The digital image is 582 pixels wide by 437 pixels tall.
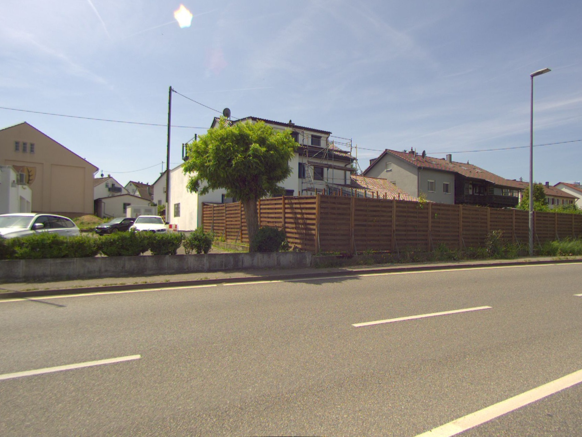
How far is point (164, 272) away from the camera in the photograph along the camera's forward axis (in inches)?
347

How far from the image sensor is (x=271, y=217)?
43.9 ft

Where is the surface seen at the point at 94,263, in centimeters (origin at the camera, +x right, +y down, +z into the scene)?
(-463, 102, 841)

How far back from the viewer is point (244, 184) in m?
10.9

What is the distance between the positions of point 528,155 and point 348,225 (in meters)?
10.6

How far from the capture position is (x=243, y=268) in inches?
379

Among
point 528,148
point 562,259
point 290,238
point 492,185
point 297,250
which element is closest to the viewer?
point 297,250

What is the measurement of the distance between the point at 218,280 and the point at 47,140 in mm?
49299

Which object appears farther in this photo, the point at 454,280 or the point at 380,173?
the point at 380,173

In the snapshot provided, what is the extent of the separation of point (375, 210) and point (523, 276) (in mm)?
4652

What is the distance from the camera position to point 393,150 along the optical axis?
42.0m

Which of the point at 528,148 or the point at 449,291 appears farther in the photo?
the point at 528,148

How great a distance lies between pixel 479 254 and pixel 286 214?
8.22 m

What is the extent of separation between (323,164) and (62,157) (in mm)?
36989

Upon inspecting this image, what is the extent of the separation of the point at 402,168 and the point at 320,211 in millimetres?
32706

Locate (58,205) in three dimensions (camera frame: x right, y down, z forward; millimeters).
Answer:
(-30444, -1579, 46715)

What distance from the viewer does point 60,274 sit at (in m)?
8.10

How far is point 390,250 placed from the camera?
495 inches

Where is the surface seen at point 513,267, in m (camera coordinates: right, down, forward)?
(7.27, 1.54, 11.73)

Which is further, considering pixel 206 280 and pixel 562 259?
pixel 562 259

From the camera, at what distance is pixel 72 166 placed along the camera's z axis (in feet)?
157

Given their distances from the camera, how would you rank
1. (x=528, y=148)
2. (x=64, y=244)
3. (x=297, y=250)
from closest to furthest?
(x=64, y=244)
(x=297, y=250)
(x=528, y=148)

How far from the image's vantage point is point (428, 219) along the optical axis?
13.8m
